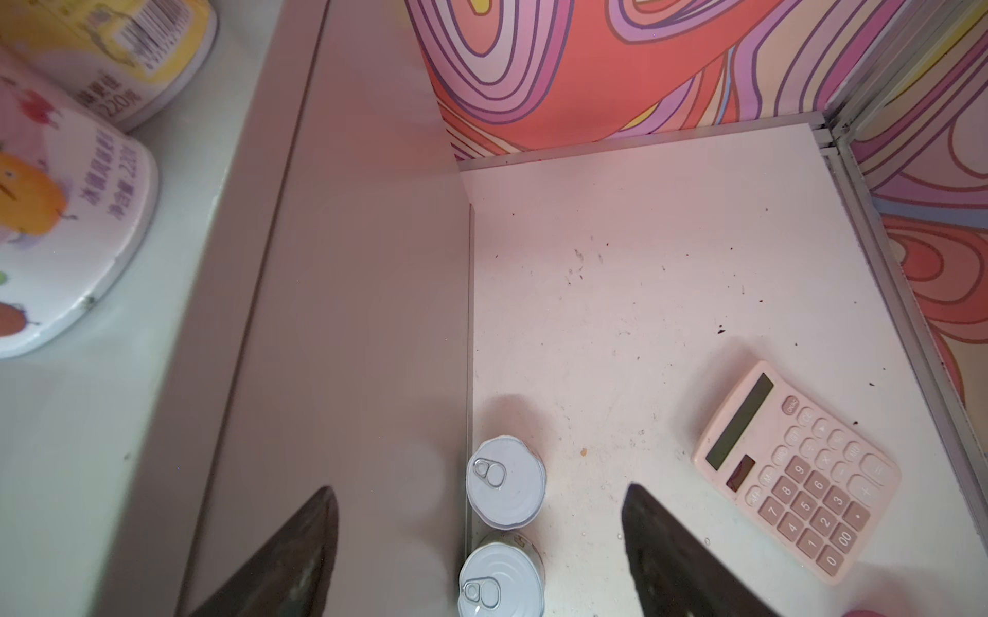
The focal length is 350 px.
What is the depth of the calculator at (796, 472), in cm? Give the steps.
Actual span ≈ 12.0 cm
Opposite edges: (756, 524), (837, 419)
Span in pixels = sqrt((837 - 756)^2 + (524 - 419)^2) = 133 px
Distance = focal length * actual span / span in pixels = 350 * 12.0 / 133 = 31.6 cm
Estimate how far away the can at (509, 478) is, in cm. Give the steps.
Actual span ≈ 7.3 cm
Opposite edges: (476, 513), (534, 453)
Span in pixels = sqrt((534 - 476)^2 + (513 - 453)^2) = 83 px
Distance = focal length * actual span / span in pixels = 350 * 7.3 / 83 = 30.8 cm
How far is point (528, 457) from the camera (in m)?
0.326
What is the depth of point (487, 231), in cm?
49.5
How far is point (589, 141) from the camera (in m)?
0.530
